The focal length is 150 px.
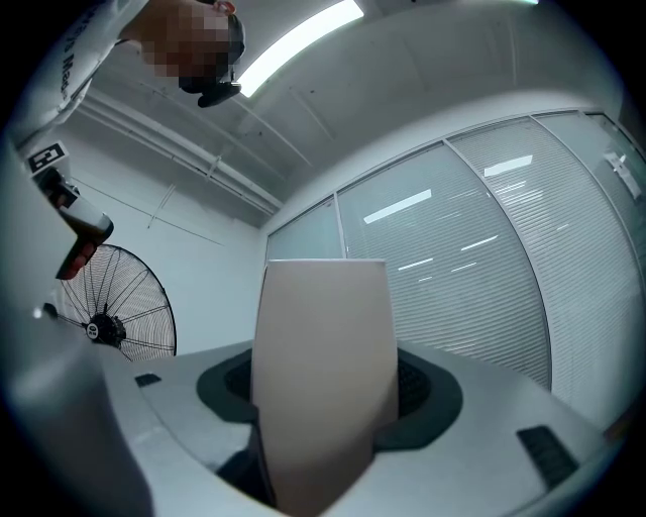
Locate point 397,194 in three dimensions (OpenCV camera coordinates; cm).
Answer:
(54.3, -48.9, 104.2)

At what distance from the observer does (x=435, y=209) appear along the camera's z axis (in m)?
0.835

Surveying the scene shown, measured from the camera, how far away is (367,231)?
3.596 feet

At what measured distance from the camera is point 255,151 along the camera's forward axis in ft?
6.637

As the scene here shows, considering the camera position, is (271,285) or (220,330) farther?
(220,330)

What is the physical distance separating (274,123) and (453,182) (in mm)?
2310

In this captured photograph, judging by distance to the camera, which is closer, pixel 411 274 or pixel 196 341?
pixel 411 274

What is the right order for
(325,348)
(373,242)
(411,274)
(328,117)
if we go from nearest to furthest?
(325,348) < (411,274) < (373,242) < (328,117)

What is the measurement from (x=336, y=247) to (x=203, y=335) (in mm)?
1544

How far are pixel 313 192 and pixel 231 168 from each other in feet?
3.279

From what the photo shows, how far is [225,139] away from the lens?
1705mm

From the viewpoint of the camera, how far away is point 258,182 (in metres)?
2.272

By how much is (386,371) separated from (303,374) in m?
0.037

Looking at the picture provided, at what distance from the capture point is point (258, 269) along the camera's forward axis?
191.0cm

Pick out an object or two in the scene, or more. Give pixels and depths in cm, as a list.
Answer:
- folder (324, 363): 5.8 cm

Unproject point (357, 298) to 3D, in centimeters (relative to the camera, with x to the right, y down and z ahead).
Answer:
(1.5, 1.8, 6.9)

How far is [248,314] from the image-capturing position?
1631 mm

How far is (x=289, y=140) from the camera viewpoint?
1.943 meters
